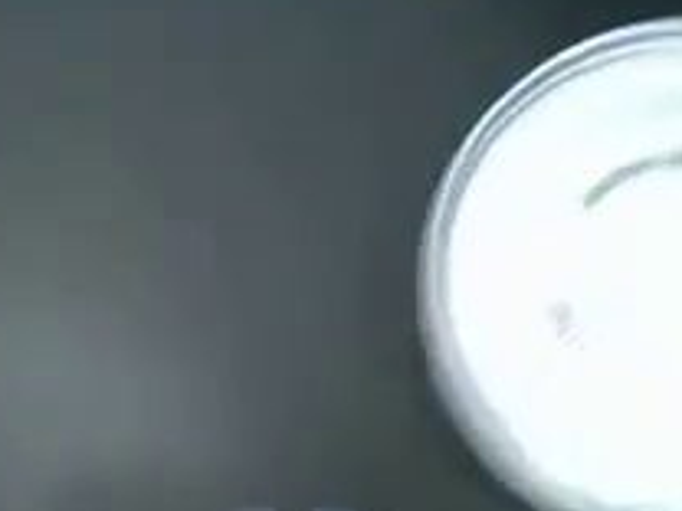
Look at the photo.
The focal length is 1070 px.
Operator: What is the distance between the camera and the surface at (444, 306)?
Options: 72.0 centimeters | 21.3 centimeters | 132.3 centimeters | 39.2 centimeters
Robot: 21.3 centimeters
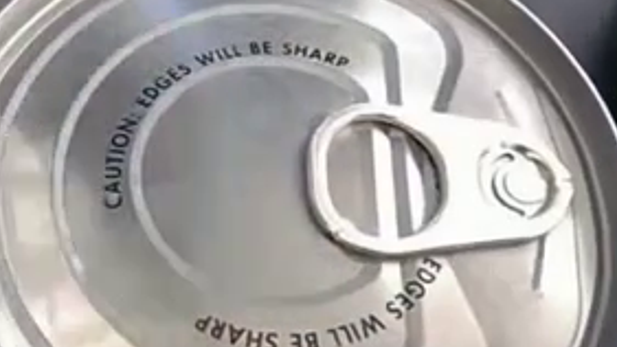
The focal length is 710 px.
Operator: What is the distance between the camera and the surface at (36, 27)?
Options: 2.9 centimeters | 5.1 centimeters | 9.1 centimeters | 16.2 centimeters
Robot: 9.1 centimeters
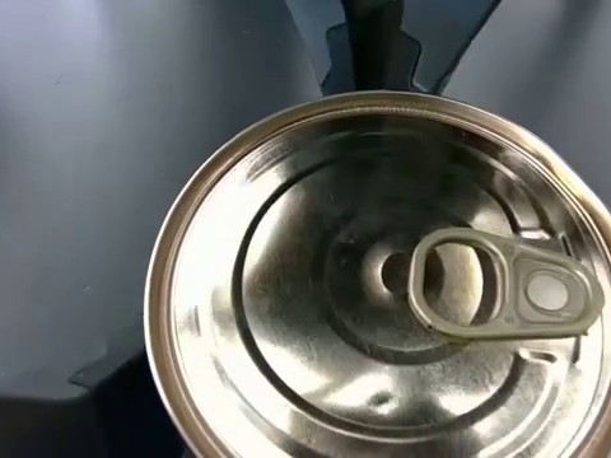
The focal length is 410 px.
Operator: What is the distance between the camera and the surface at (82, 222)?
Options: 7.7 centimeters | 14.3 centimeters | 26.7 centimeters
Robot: 14.3 centimeters
